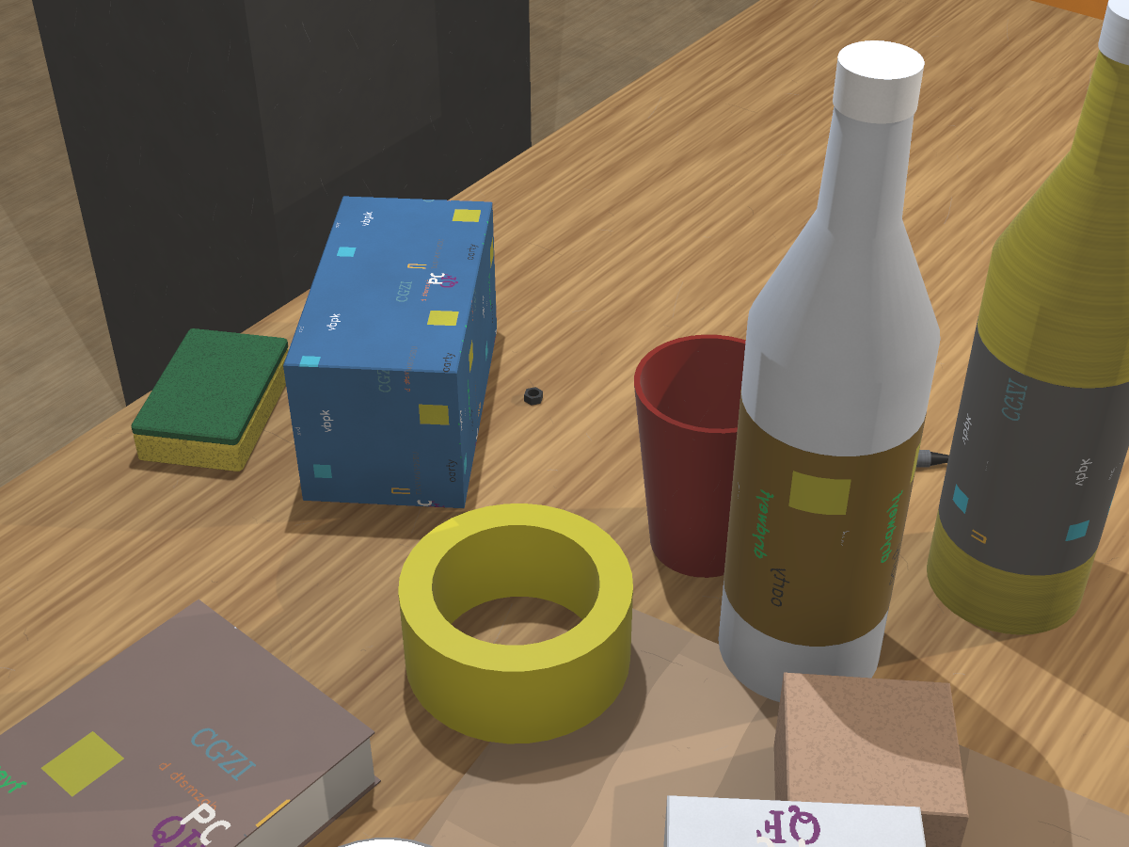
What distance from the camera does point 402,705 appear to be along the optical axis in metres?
0.70

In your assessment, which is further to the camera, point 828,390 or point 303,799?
point 303,799

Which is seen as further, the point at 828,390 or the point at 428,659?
the point at 428,659

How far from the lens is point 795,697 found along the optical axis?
642mm

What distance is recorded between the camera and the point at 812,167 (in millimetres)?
1079

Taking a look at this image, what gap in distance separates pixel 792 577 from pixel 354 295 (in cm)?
28.4

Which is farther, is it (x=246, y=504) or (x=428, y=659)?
(x=246, y=504)

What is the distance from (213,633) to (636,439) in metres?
0.27

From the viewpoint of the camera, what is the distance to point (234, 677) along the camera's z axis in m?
0.67

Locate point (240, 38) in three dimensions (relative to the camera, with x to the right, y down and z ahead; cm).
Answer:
(-33.5, -39.8, 159.3)

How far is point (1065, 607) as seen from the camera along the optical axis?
0.73 meters

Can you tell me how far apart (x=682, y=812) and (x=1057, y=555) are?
0.777 ft

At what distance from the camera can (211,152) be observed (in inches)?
68.19

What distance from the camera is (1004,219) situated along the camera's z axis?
3.365ft

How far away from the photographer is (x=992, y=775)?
67.3 cm

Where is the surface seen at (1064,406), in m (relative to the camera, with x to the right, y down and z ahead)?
(0.211, -0.007, 0.650)

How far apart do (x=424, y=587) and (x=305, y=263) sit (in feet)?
3.79
